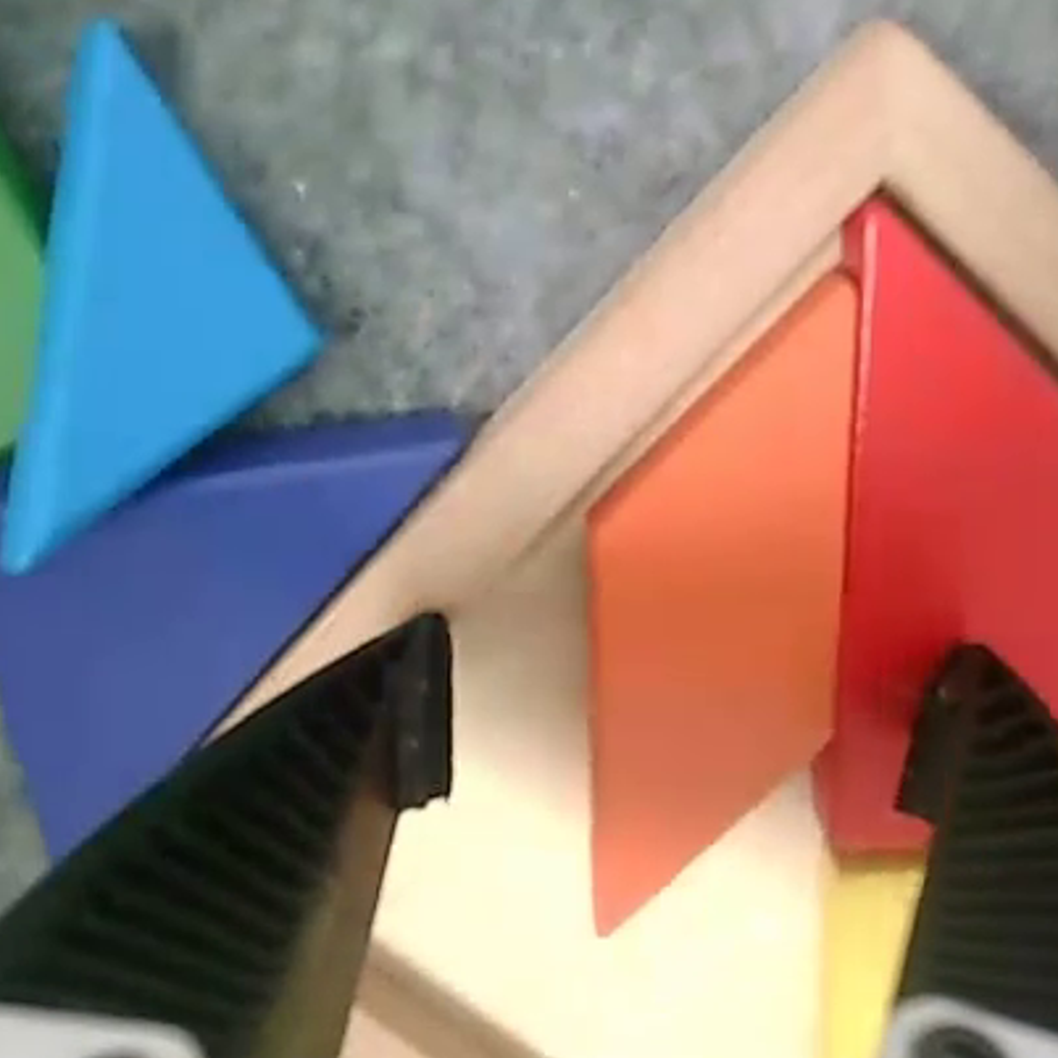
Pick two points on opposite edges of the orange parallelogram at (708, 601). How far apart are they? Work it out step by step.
Physical size ≈ 2.7 cm
Edges: (589, 592), (839, 612)
Size in pixels = √((839 - 589)² + (612 - 592)²) = 251 px
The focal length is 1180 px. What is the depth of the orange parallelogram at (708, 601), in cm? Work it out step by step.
Depth = focal length × physical size / size in pixels = 1180 × 2.7 / 251 = 12.7 cm
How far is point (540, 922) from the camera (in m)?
0.142
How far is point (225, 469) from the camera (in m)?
0.117
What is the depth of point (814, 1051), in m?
0.148
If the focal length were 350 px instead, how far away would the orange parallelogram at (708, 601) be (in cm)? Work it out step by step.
Depth = focal length × physical size / size in pixels = 350 × 2.7 / 251 = 3.8 cm
